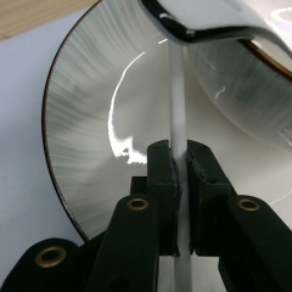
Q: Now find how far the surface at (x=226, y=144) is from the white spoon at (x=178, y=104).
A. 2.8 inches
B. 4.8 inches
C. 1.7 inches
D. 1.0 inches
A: C.
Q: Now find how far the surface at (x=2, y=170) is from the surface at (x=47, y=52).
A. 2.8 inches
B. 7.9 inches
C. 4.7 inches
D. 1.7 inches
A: A.
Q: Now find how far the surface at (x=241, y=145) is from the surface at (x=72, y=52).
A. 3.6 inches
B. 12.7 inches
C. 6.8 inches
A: A.
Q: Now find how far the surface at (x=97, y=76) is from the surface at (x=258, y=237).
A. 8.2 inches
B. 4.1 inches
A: B.
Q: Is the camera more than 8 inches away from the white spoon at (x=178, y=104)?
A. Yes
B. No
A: B.
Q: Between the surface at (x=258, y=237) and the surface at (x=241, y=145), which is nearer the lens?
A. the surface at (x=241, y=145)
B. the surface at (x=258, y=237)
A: B.
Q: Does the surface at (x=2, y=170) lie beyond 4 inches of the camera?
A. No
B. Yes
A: B.
